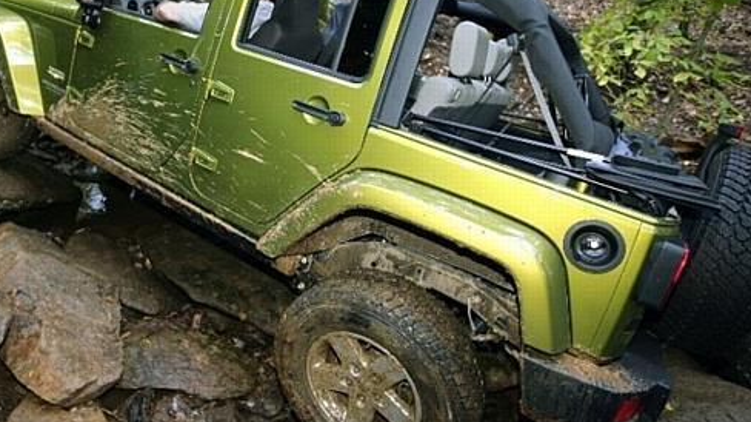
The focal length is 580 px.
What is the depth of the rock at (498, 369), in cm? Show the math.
Endpoints: (498, 351), (498, 392)
Real size ≈ 21.9 cm
Size in the image = 392 - 351 = 41 px
Depth = focal length · real size / size in the image = 580 · 21.9 / 41 = 309.8 cm
